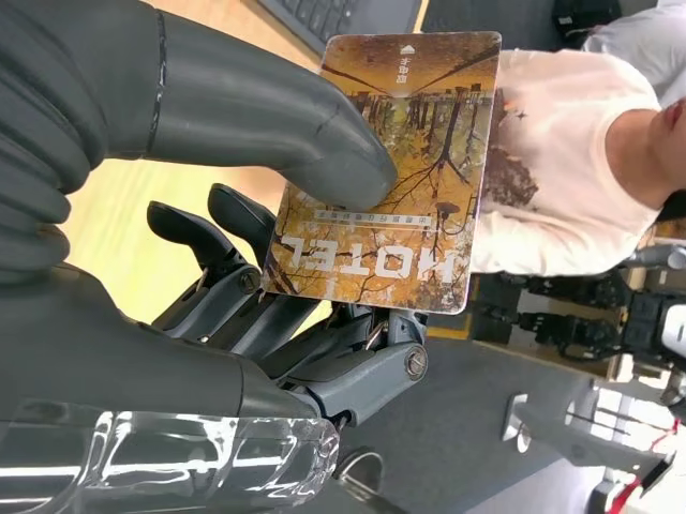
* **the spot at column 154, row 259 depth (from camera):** 45.4cm
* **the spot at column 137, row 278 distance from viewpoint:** 44.6cm
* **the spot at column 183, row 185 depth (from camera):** 45.6cm
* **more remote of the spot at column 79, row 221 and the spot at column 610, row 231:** the spot at column 610, row 231
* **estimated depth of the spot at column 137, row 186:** 42.6cm
